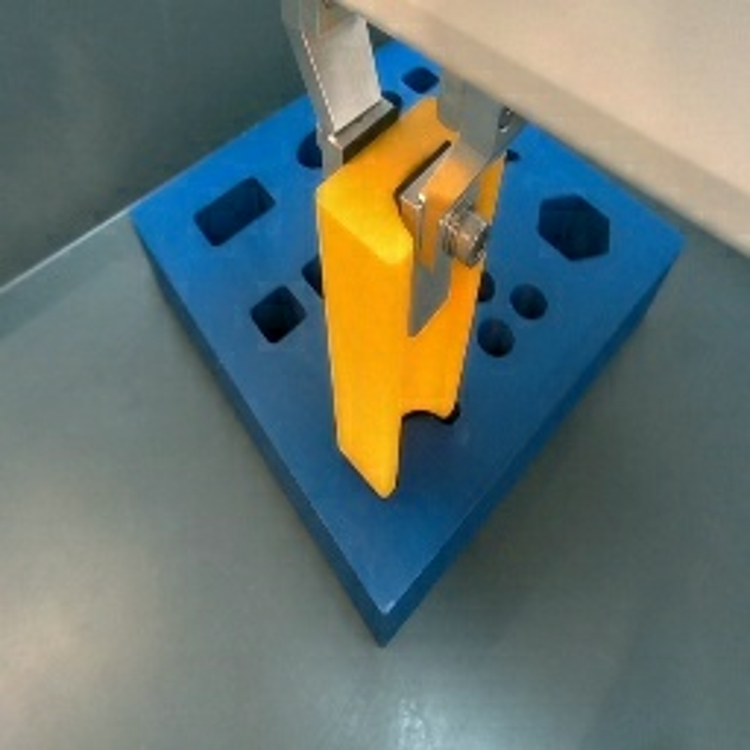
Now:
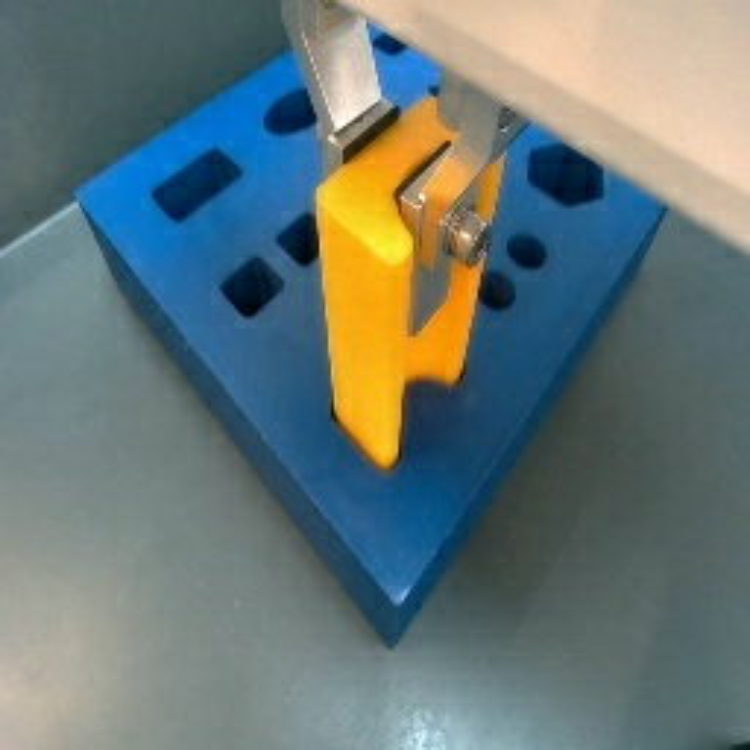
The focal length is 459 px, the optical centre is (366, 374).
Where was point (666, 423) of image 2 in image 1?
[654, 468]
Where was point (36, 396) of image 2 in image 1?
[89, 388]
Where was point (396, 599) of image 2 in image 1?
[384, 609]
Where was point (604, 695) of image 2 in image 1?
[569, 711]
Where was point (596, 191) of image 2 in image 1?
[602, 247]
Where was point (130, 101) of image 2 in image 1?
[178, 117]
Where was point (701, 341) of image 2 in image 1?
[698, 391]
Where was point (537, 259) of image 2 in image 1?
[538, 310]
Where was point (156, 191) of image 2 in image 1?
[199, 215]
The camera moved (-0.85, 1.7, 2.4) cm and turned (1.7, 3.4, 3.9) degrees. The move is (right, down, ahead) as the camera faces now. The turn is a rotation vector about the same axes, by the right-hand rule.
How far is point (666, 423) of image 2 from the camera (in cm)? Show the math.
Same point in image 1: (654, 468)
Lens distortion: small, but non-square pixels can throw off triangulation
Depth by eye ≈ 23.0 cm
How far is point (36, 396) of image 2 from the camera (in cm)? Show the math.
Same point in image 1: (89, 388)
Lens distortion: small
With the camera's turn undone = (89, 388) rotated by (-1.7, -3.4, -3.9) degrees = (52, 423)
Parallax in y = 423 - 396 = 27 px
Pixels from centre = 423 - 374 = 49 px
Depth = (focal length × move down - pixels from centre × move ahead) / parallax = (459 × 1.7 - 49 × 2.4) / 27 = (780.3 - 117.6) / 27 = 662.7 / 27 = 24.5 cm
